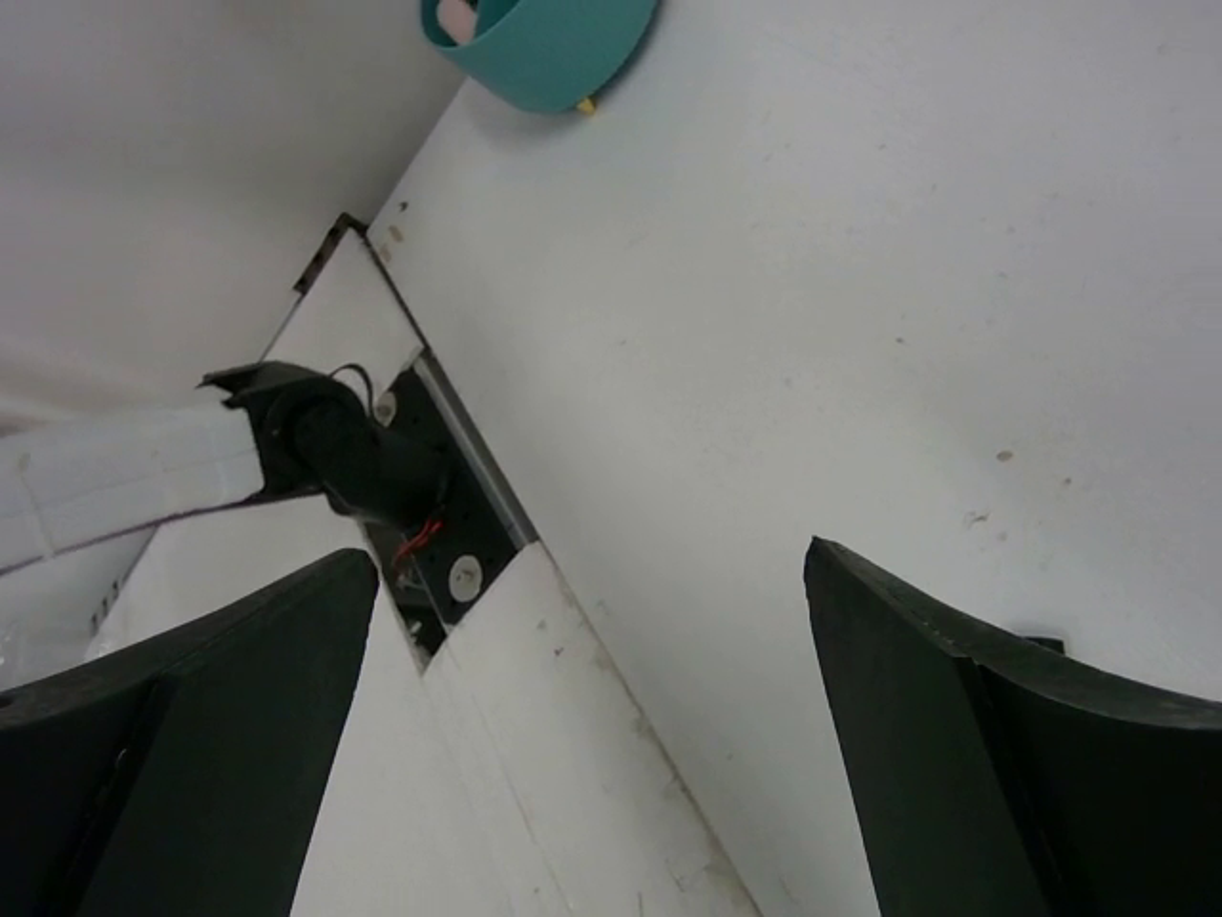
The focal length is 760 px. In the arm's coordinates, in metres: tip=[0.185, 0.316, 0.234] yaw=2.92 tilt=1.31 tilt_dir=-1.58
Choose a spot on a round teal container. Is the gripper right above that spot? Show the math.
Round teal container: at (545, 56)
Going straight down, the gripper lands at: (925, 652)
Offset right in the image ≈ -0.154 m
Offset up in the image ≈ 0.370 m
Image right, in the arm's axes = (cos(yaw), sin(yaw)) = (cos(2.92), sin(2.92)) = (-0.976, 0.220)
Image up, in the arm's axes = (-sin(yaw), cos(yaw)) = (-0.220, -0.976)
Move = offset right * image right + offset up * image up = -0.154 * (-0.976, 0.220) + 0.370 * (-0.220, -0.976) = (0.069, -0.395) m
Goal = tip + move = (0.185, 0.316) + (0.069, -0.395) = (0.254, -0.079) m
Length of the move = sqrt(0.069^2 + (-0.395)^2) = 0.401 m
Lined up (within 0.02 m)? 0.401 >= 0.02, so no
